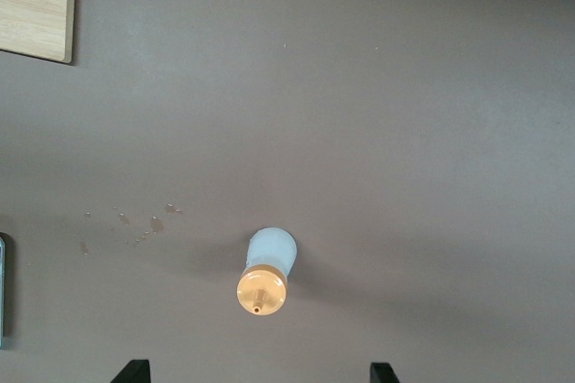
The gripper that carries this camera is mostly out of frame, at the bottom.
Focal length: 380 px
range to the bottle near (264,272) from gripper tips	237 mm
